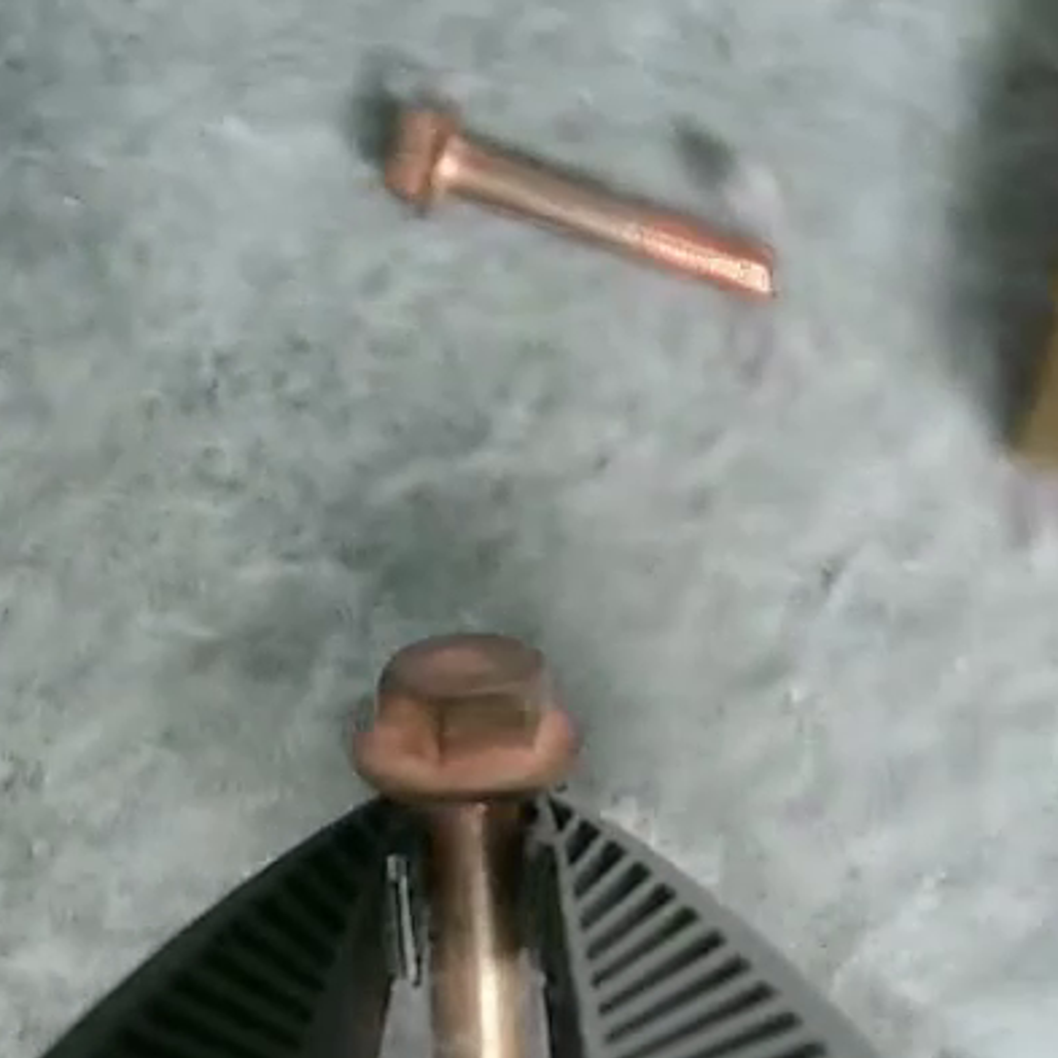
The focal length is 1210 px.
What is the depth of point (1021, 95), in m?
0.23
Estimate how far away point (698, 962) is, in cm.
10.2
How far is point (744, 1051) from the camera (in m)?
0.09
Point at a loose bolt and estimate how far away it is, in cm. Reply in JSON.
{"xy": [572, 205], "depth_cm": 21.9}
